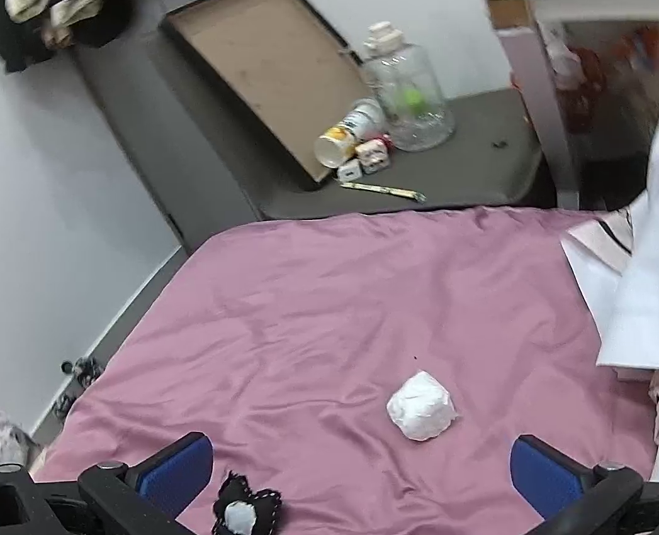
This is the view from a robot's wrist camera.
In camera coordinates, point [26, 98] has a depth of 1.210 metres.
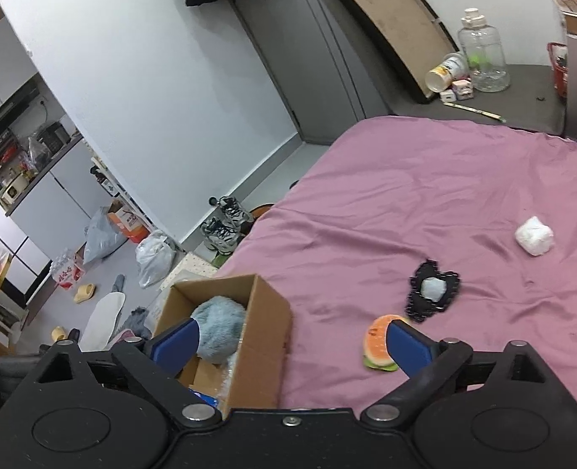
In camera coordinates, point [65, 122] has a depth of 1.961 metres.
